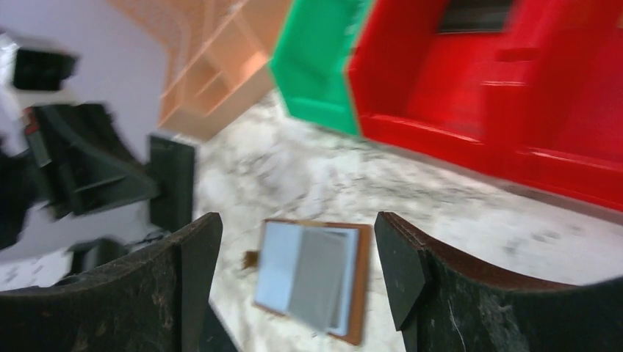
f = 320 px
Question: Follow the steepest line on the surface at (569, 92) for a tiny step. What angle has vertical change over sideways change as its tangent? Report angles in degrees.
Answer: approx. 86°

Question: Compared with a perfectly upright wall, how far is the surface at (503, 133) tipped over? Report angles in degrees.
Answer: approx. 34°

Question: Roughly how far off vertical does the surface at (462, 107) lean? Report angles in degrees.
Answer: approx. 88°

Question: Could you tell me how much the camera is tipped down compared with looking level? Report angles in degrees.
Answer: approx. 42°

